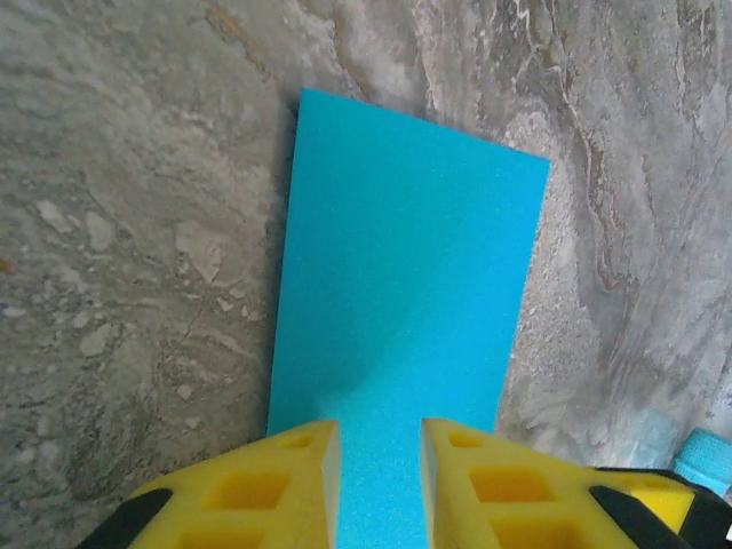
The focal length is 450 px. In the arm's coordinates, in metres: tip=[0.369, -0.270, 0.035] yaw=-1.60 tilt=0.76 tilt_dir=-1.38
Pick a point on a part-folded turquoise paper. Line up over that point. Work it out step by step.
Part-folded turquoise paper: at (413, 216)
Spot straight below the gripper: (334, 413)
Error right in the picture ≈ 0.024 m
Error up in the picture ≈ 0.044 m
Picture right, in the arm's axes = (cos(yaw), sin(yaw)) = (cos(-1.60), sin(-1.60)) = (-0.029, -1.000)
Picture up, in the arm's axes = (-sin(yaw), cos(yaw)) = (1.000, -0.029)
Move = error right * picture right + error up * picture up = 0.024 * (-0.029, -1.000) + 0.044 * (1.000, -0.029) = (0.043, -0.025) m
Goal = tip + move = (0.369, -0.270) + (0.043, -0.025) = (0.412, -0.295) m
Distance to move = sqrt(0.043^2 + (-0.025)^2) = 0.050 m
Lined up already (within 0.02 m)? 0.050 >= 0.02, so no
